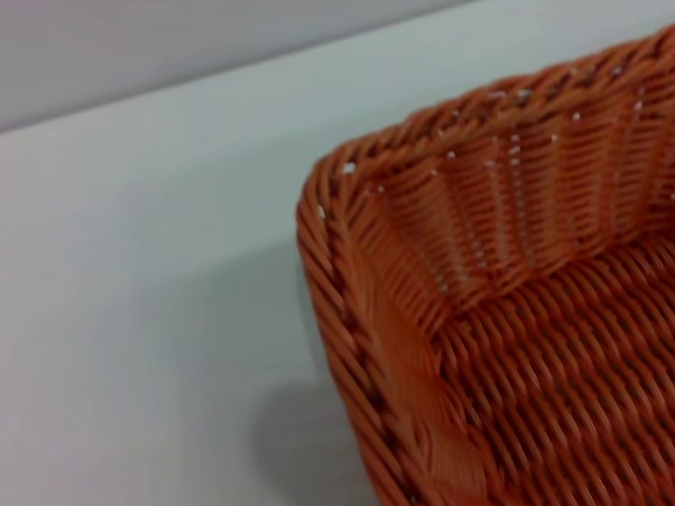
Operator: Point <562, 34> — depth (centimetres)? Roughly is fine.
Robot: 47 centimetres.
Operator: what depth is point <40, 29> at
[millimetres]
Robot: 388 millimetres or so.
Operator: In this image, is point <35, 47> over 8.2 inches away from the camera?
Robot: yes
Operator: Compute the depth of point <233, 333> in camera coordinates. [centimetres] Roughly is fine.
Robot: About 38 centimetres from the camera.
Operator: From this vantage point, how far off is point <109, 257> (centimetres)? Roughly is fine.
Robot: Estimated at 40 centimetres.
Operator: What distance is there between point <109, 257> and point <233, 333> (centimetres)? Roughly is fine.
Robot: That's roughly 9 centimetres.
